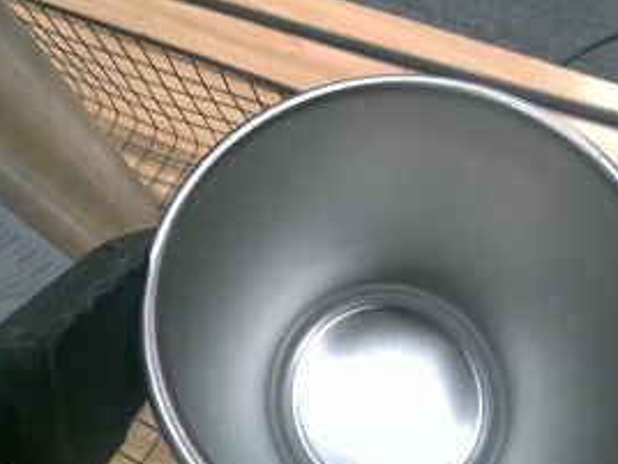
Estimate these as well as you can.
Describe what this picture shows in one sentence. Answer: A close view looks down into an empty, round, silver metal container, with light wooden slats, dark wire mesh and a dark object around it.
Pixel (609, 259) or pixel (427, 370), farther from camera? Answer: Pixel (427, 370).
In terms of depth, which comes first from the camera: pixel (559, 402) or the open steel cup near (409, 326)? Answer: Pixel (559, 402).
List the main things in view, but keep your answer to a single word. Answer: Cup
